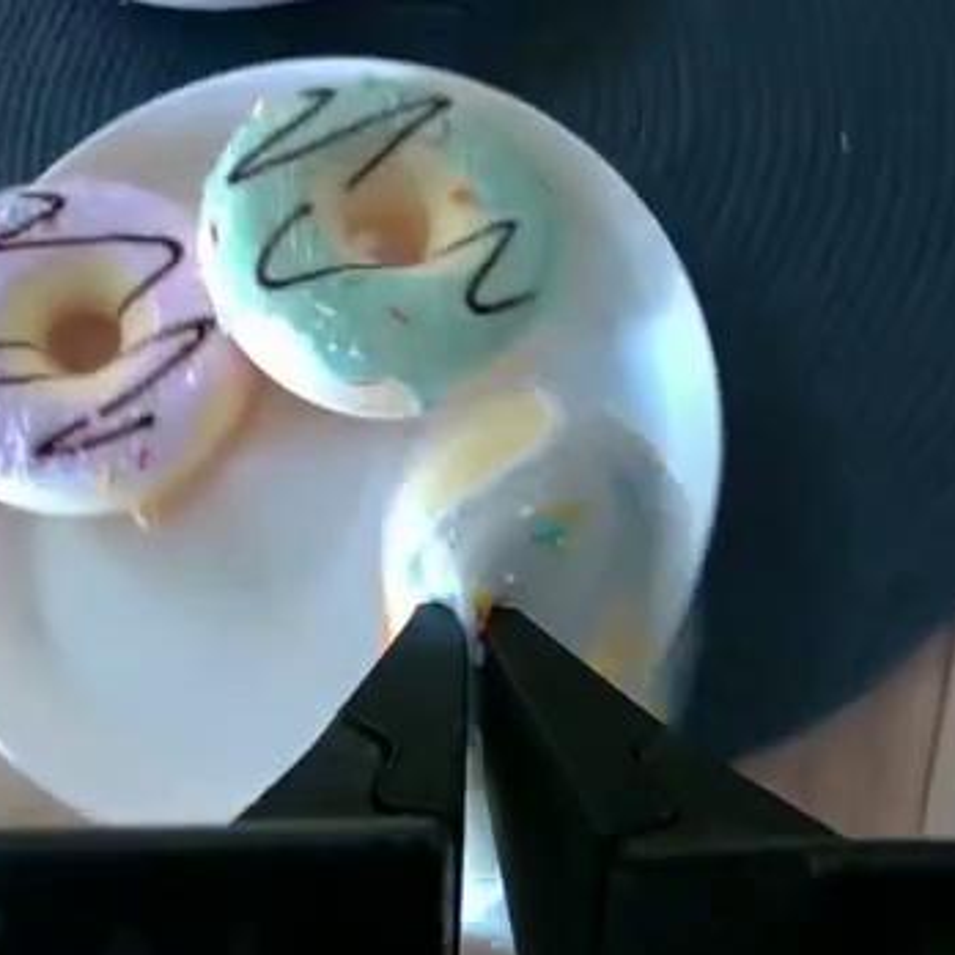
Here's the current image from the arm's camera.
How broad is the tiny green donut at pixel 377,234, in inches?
3.0 in

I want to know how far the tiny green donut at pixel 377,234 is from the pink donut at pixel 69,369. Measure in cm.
7.6 cm

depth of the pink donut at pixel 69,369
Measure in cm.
20.1 cm

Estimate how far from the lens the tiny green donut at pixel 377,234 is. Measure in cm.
19.4 cm

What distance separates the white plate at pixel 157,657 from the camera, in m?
0.217 m

